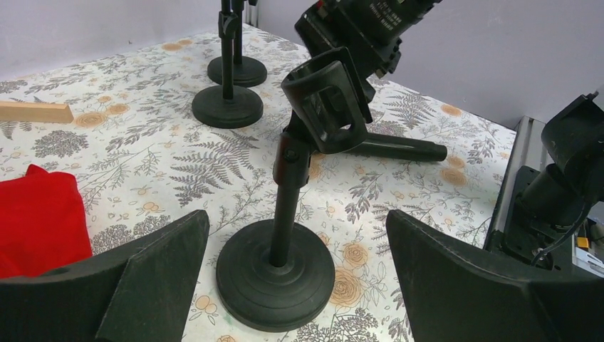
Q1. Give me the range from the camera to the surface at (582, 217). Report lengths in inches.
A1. 13.9

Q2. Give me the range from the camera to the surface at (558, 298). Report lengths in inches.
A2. 2.0

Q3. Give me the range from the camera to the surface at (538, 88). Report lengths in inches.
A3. 23.3

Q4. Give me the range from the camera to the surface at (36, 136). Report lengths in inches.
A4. 15.4

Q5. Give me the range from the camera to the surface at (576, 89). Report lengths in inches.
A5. 22.1

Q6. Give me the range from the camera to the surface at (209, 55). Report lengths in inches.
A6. 25.2

